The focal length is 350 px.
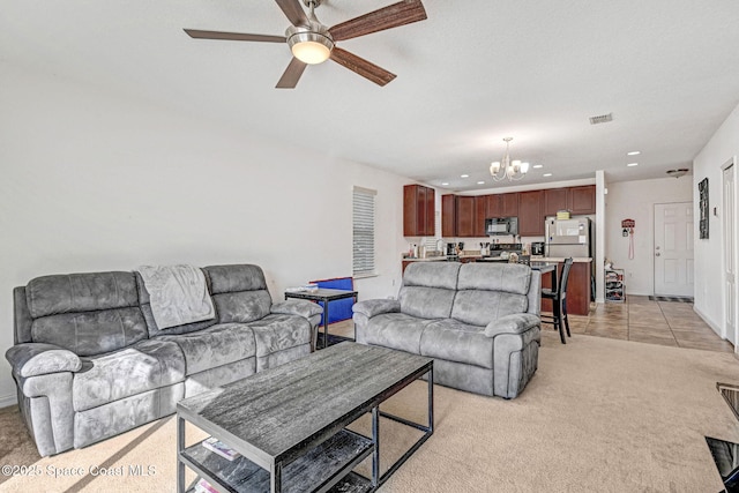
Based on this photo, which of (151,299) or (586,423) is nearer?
(586,423)

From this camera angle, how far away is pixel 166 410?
2453mm

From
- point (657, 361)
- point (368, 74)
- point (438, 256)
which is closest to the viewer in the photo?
point (368, 74)

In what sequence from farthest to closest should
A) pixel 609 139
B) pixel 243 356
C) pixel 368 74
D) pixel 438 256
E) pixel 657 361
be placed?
pixel 438 256 → pixel 609 139 → pixel 657 361 → pixel 243 356 → pixel 368 74

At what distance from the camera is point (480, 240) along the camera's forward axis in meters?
8.81

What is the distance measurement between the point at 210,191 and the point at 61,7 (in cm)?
200

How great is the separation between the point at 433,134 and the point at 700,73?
2450 mm

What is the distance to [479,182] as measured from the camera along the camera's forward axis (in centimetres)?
789

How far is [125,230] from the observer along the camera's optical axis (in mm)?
3232

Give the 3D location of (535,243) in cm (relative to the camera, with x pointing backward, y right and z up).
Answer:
(-775, 365, 8)

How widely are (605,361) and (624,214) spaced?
19.5 ft

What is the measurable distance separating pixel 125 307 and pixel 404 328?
2.31 m

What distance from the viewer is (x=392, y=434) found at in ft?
7.24

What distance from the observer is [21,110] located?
2.71m

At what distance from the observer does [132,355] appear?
239 cm

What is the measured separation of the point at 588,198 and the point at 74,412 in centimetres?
817

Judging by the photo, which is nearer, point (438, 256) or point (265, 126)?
point (265, 126)

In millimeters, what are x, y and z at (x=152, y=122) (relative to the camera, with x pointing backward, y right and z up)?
(-3434, -2112, 1205)

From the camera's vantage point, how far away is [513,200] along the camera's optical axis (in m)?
8.02

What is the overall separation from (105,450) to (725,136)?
643cm

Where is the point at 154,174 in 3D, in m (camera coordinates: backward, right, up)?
(-3.44, -2.10, 0.70)

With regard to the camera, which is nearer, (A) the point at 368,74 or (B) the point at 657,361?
(A) the point at 368,74

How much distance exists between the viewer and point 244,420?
149 cm
